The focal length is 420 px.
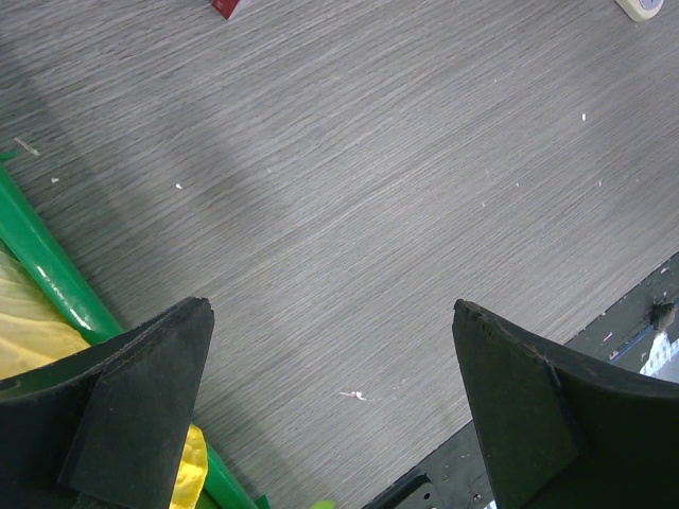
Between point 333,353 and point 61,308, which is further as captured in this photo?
point 333,353

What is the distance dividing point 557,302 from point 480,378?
289 mm

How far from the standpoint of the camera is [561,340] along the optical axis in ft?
1.264

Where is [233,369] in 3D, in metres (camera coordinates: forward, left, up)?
(0.260, 0.067, -0.071)

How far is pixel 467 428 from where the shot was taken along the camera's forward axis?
0.362 m

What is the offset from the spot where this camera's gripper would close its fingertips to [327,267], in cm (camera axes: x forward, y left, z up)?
(11.9, 0.5, 1.1)

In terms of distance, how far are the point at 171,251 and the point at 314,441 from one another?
0.171m

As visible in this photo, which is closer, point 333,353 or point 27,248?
point 27,248

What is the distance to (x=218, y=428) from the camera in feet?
0.871

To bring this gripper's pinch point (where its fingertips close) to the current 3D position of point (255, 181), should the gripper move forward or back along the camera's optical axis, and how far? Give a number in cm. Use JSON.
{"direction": "forward", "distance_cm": 8.7}

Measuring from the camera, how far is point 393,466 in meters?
0.338

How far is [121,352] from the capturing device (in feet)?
0.302

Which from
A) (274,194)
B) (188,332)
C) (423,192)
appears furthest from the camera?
(423,192)

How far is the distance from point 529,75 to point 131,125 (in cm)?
26.3

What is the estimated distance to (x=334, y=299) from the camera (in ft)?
0.906

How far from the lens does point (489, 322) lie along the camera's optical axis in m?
0.116

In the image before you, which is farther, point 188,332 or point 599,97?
point 599,97

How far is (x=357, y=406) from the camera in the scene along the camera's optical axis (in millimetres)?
307

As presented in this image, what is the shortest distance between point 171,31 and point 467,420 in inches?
13.97

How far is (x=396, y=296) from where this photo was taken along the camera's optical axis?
29.6 centimetres

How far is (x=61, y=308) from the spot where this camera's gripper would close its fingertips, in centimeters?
10.3

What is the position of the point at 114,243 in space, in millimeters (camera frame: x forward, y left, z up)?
(215, 118, 7)

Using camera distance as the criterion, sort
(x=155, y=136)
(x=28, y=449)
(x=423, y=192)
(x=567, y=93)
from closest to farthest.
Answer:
(x=28, y=449), (x=155, y=136), (x=423, y=192), (x=567, y=93)

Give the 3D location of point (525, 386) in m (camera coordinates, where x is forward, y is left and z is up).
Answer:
(0.093, -0.042, -0.029)

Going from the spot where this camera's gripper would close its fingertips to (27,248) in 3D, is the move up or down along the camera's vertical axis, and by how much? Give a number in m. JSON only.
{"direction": "up", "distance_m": 0.021}

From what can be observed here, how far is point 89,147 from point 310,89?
0.118 m

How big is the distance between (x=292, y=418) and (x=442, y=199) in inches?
7.24
